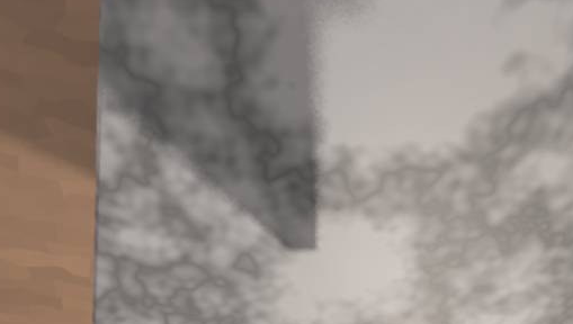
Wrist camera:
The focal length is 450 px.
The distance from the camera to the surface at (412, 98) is 0.128 m.
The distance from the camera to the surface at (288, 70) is 0.125 m.
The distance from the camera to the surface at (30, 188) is 1.112 m.
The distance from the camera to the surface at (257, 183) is 0.141 m.
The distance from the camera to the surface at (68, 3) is 0.919 m.
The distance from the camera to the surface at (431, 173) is 0.139 m.
